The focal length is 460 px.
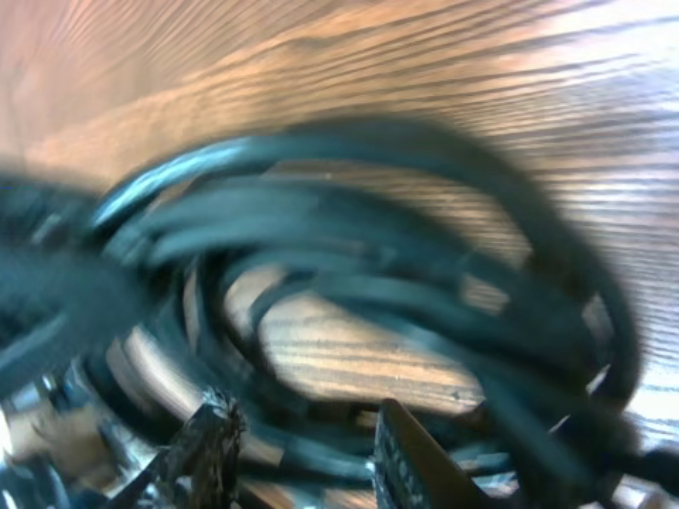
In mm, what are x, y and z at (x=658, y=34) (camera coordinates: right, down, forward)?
(104, -72, 154)

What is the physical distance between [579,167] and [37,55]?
66.7 centimetres

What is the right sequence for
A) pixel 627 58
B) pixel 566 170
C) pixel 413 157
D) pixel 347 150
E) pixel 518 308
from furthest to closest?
pixel 347 150, pixel 413 157, pixel 518 308, pixel 566 170, pixel 627 58

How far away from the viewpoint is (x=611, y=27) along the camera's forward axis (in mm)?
161

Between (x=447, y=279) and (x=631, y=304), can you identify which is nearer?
(x=631, y=304)

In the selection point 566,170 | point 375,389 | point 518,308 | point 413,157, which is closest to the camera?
point 566,170

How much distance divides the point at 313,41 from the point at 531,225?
153 millimetres

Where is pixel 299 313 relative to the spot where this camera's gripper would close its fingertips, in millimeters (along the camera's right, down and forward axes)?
(-22, 6, 218)

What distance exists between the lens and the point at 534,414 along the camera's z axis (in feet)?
0.65

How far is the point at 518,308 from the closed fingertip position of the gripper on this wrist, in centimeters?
13.5

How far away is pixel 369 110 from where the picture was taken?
237 millimetres

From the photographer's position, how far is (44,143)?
2.061 ft

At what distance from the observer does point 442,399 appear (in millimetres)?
246

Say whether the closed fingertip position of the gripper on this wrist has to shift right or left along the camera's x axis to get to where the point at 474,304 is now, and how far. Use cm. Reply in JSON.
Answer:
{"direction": "right", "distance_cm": 6.6}

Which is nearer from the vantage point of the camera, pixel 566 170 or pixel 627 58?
pixel 627 58

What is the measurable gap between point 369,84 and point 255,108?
9.5 centimetres

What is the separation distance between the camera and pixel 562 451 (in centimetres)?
19.2

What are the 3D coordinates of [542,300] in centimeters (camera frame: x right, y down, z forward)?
(8.5, 1.9, 19.6)

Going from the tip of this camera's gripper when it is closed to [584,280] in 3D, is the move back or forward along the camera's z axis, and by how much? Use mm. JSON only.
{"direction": "forward", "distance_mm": 91}

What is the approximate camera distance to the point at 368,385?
0.28 metres

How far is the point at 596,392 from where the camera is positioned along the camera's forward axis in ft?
0.63

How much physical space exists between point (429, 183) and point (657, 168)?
89mm

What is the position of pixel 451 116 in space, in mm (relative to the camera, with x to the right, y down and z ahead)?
(50, -62, 207)

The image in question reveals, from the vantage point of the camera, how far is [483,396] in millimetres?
221

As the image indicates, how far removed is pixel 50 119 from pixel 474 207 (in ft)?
2.00
